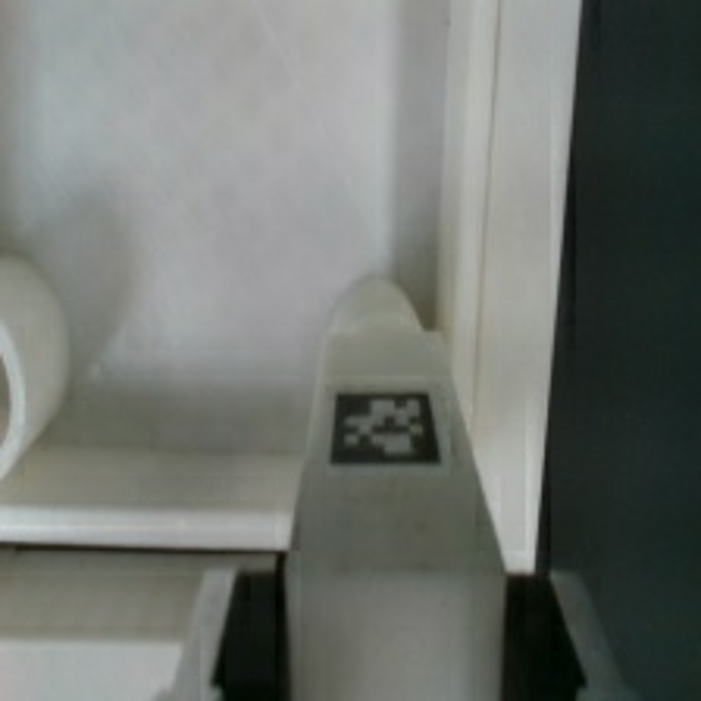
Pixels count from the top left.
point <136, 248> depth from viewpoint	15.9 cm.
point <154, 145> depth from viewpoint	15.4 cm.
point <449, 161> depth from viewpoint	15.2 cm.
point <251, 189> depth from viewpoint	15.7 cm.
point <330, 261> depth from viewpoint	16.2 cm.
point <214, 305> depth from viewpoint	16.3 cm.
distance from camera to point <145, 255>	15.9 cm.
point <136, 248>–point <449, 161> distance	10.0 cm.
